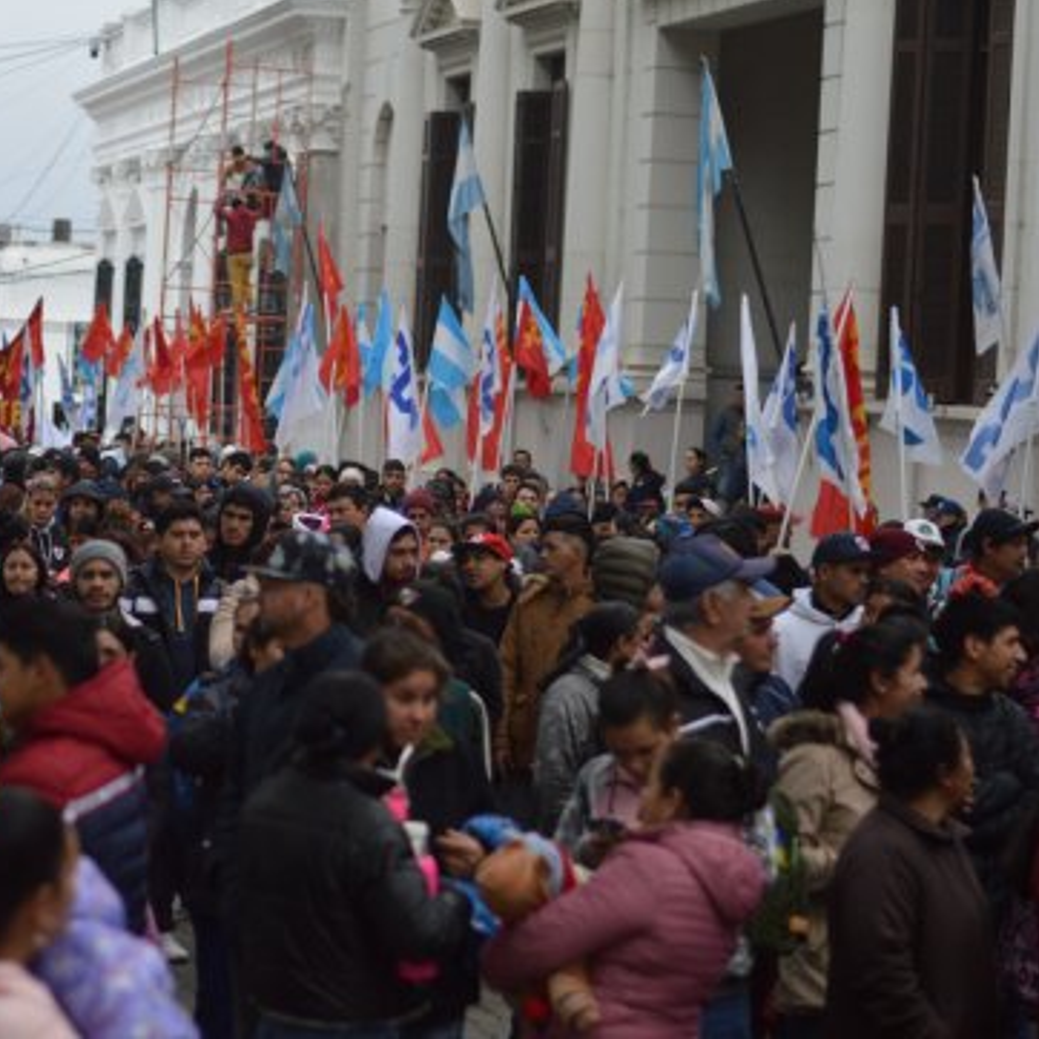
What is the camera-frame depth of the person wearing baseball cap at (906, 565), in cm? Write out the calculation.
Edges: (899, 524), (899, 589)
True size across the line of sight ≈ 26.9 cm
Apparent size = 589 - 524 = 65 px
Focal length ≈ 2680 px
Distance = focal length * true size / apparent size = 2680 * 26.9 / 65 = 1109.1 cm
